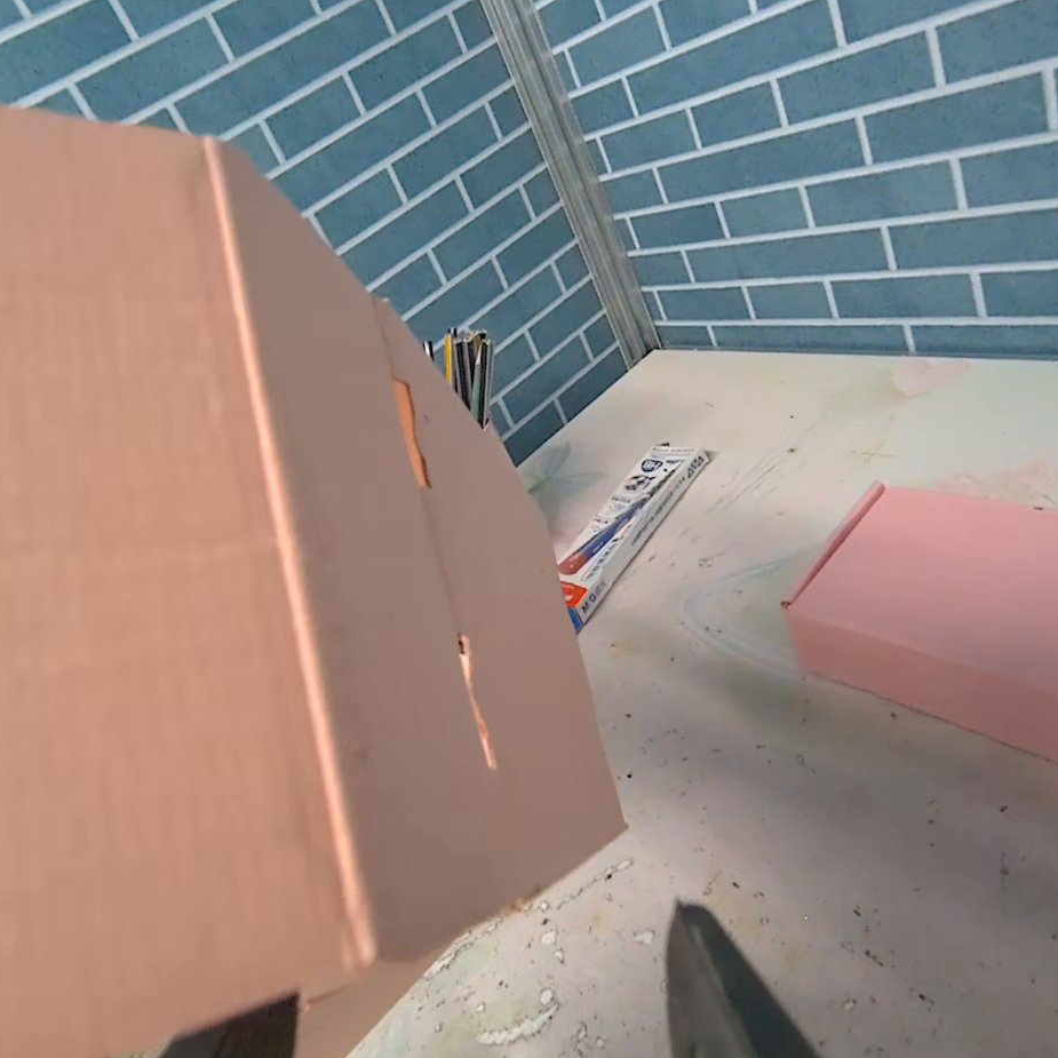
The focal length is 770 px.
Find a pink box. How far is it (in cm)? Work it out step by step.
Pixel: (1041, 625)
Endpoints: (965, 727), (1046, 509)
Span in pixels = √((1046 − 965)² + (727 − 509)²) = 233 px
Physical span ≈ 11.0 cm
Depth = focal length × physical span / span in pixels = 770 × 11.0 / 233 = 36.4 cm
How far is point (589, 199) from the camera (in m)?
0.842
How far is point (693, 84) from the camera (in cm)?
67.1
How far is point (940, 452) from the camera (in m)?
0.512
